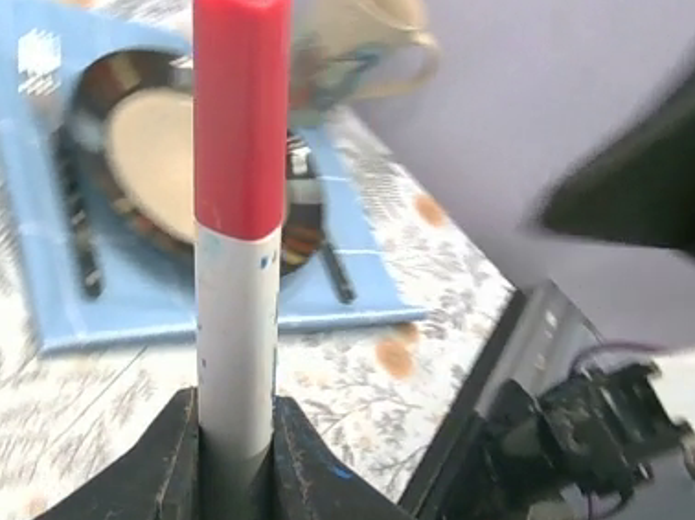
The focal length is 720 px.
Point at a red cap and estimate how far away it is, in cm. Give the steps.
Pixel: (239, 22)
Opposite edges: (193, 113), (285, 113)
Span in the image = 285 − 193 = 92 px
Physical span ≈ 1.2 cm
Distance = focal length × physical span ÷ span in the image = 720 × 1.2 ÷ 92 = 9.4 cm
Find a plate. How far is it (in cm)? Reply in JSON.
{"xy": [129, 118], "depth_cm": 57.3}
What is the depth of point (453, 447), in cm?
58.8
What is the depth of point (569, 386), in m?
0.526
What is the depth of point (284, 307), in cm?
56.9
